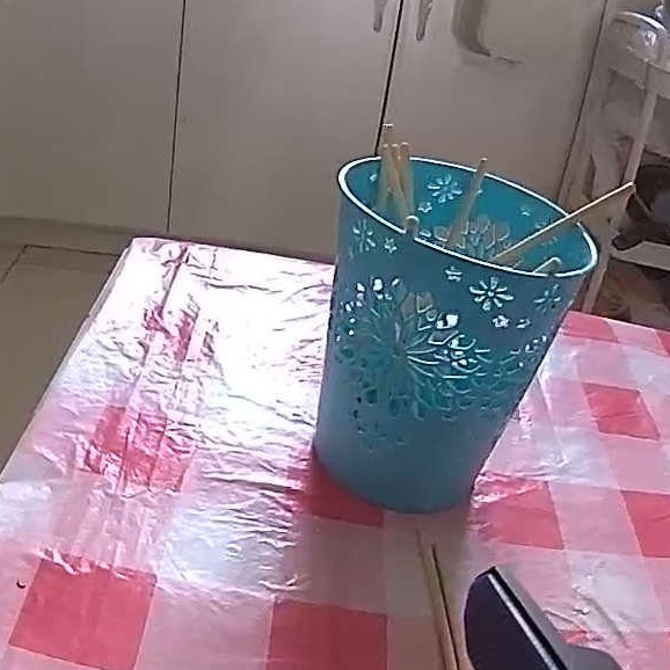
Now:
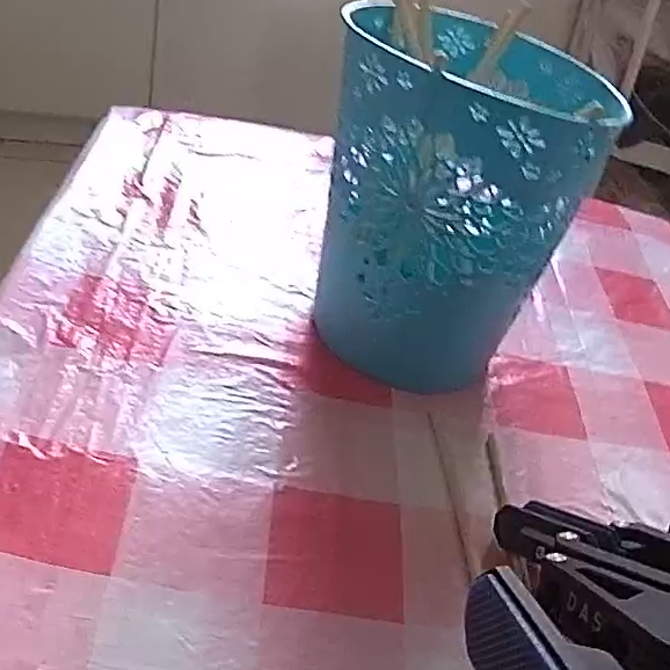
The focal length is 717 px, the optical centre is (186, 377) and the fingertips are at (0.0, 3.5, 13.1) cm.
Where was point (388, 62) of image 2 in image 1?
[375, 227]
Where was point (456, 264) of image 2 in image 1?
[436, 403]
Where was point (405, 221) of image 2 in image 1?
[391, 367]
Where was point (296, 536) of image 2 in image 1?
[293, 642]
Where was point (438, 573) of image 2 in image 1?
out of view
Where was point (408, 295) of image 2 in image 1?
[396, 428]
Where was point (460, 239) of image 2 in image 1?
[440, 381]
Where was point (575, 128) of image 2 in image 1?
[540, 282]
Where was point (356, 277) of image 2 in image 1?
[351, 413]
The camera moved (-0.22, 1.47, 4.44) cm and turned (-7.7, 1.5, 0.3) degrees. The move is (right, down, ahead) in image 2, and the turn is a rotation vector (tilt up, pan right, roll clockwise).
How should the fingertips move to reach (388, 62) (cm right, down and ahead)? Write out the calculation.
In image 1: (375, 227)
Lens distortion: too large to triangulate
Depth by eye ≈ 24.7 cm
Right of the camera ≈ 7.7 cm
Down from the camera ≈ -12.1 cm
From the fingertips = (right, down, depth) - fingertips = (7.7, -12.1, 24.7) - (0.0, 3.5, 13.1) = (7.7, -15.6, 11.6) cm
Would closing now pinch that exact spot? no
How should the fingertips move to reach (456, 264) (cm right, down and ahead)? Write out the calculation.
In image 1: (436, 403)
Lens distortion: too large to triangulate
Depth by eye ≈ 28.1 cm
Right of the camera ≈ 11.2 cm
Down from the camera ≈ -4.7 cm
From the fingertips = (right, down, depth) - fingertips = (11.2, -4.7, 28.1) - (0.0, 3.5, 13.1) = (11.2, -8.2, 15.0) cm
Would closing now pinch that exact spot? no
